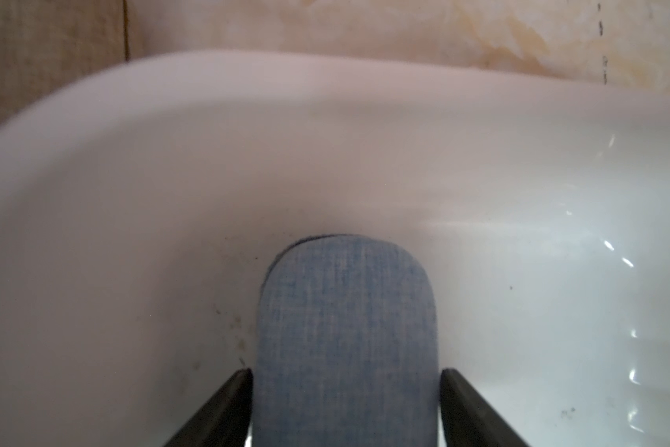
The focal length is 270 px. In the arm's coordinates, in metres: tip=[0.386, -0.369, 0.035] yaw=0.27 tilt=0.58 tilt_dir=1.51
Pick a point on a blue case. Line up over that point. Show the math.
Blue case: pixel (346, 328)
Spot straight below the gripper: (342, 384)
Gap right in the image ≈ -0.001 m
Gap up in the image ≈ 0.022 m
Image right, in the arm's axes = (cos(yaw), sin(yaw)) = (cos(0.27), sin(0.27)) = (0.964, 0.267)
Image up, in the arm's axes = (-sin(yaw), cos(yaw)) = (-0.267, 0.964)
Move = gap right · image right + gap up · image up = -0.001 · (0.964, 0.267) + 0.022 · (-0.267, 0.964) = (-0.007, 0.021) m
New position = tip + move = (0.386, -0.369) + (-0.007, 0.021) = (0.379, -0.348) m
Distance to move = √((-0.007)² + 0.021²) = 0.022 m
Lined up already (within 0.02 m)? 0.022 ≥ 0.02, so no
